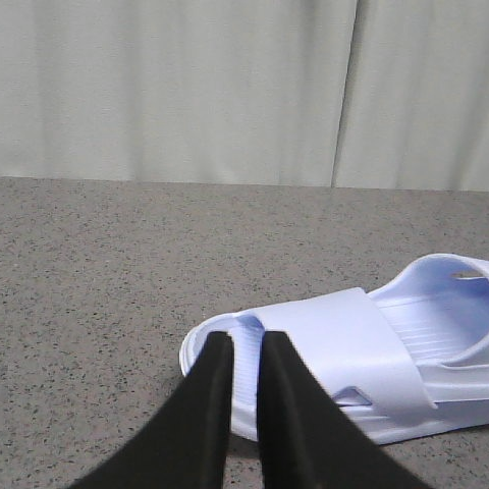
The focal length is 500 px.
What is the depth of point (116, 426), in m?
0.287
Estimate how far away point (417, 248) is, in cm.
53.3
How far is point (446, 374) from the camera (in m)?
0.286
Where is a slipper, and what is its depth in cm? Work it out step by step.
Location: (442, 325)
Opposite edges: (371, 292), (400, 439)
Size in pixels = √((400 − 371)² + (439 − 292)²) = 150 px
Actual size ≈ 9.4 cm
Depth = focal length × actual size / size in pixels = 500 × 9.4 / 150 = 31.3 cm
